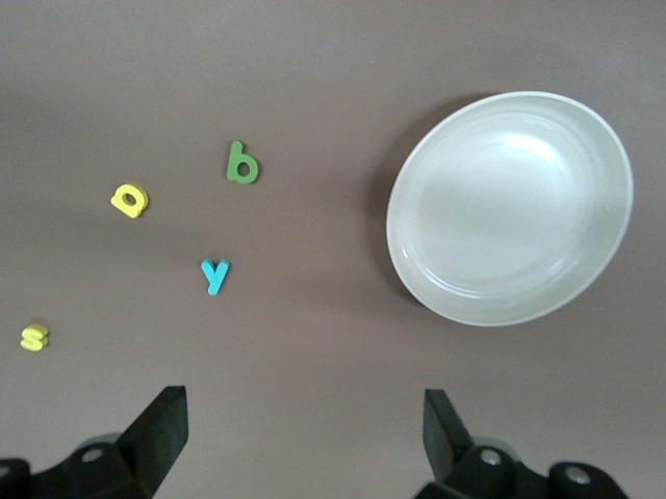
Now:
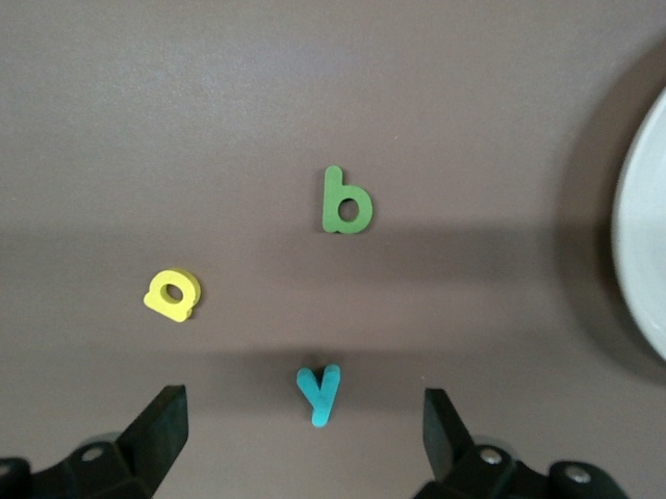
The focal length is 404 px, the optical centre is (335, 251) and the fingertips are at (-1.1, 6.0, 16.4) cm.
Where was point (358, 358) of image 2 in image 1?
[241, 258]
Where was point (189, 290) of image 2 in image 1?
[141, 199]
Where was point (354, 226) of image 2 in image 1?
[246, 179]
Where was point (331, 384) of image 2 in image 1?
[222, 271]
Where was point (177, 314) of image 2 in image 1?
[131, 212]
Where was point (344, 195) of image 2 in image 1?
[242, 160]
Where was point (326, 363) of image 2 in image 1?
[221, 257]
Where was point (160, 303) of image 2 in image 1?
[121, 204]
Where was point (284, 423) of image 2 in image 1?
[190, 289]
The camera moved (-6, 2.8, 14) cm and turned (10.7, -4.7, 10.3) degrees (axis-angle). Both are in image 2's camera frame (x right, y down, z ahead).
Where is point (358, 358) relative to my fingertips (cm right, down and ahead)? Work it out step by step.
Match in image 1: (241, 258)
Lens distortion: small
Without the rotation = (241, 258) rotated by (-10.7, 4.7, -10.3) degrees = (283, 348)
Parallax in x = 283 − 358 = -75 px
Pixels from centre = 283 − 335 = -52 px
Depth = (focal length × move right − pixels from centre × move ahead) / parallax = (404 × (-6) − (-52) × 14) / (-75) = (-2424 − (-728)) / (-75) = -1696 / (-75) = 22.6 cm
Right of the camera = (x − centre x) × depth / focal length = (358 − 335) × 22.6 / 404 = 1.3 cm
Down from the camera = (y − centre y) × depth / focal length = (358 − 251) × 22.6 / 404 = 6.0 cm
From the fingertips = (right, down, depth) − fingertips = (1.3, 6.0, 22.6) − (-1.1, 6.0, 16.4) = (2.4, 0.0, 6.2) cm
Would closing now pinch that exact spot? no
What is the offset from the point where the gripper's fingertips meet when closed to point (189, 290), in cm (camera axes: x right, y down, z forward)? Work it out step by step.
Match in image 1: (141, 199)
Lens distortion: small, but the point shifts too little to triangulate reliably
Depth by eye ≈ 20.7 cm
Right of the camera = (x − centre x) × depth / focal length = (189 − 335) × 20.7 / 404 = -7.5 cm
Down from the camera = (y − centre y) × depth / focal length = (290 − 251) × 20.7 / 404 = 2.0 cm
From the fingertips = (right, down, depth) − fingertips = (-7.5, 2.0, 20.7) − (-1.1, 6.0, 16.4) = (-6.4, -4.0, 4.3) cm
Would closing now pinch that exact spot? no
